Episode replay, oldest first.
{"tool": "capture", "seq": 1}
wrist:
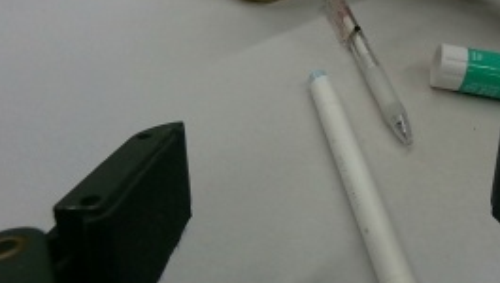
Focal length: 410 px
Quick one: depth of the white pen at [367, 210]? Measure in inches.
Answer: 6.3 inches
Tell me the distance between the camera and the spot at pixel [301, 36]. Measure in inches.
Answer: 10.2 inches
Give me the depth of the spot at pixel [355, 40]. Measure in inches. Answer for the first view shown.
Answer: 9.6 inches
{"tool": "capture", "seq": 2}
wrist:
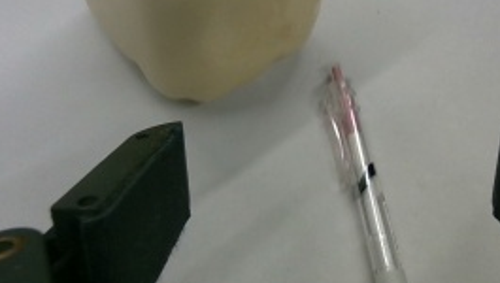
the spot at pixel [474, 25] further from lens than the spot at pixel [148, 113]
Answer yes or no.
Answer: Yes
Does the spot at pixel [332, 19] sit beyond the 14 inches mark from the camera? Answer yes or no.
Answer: No
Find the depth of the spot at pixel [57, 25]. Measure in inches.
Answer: 7.5 inches
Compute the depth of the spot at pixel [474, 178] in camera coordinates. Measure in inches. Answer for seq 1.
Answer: 7.1 inches
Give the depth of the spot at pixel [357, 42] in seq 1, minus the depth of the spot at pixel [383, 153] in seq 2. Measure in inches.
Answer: 2.5 inches
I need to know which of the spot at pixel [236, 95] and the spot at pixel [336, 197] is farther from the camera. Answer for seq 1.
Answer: The spot at pixel [236, 95]
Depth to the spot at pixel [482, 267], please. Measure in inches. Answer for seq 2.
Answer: 6.3 inches
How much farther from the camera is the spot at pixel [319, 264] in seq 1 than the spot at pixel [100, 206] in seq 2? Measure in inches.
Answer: 3.3 inches
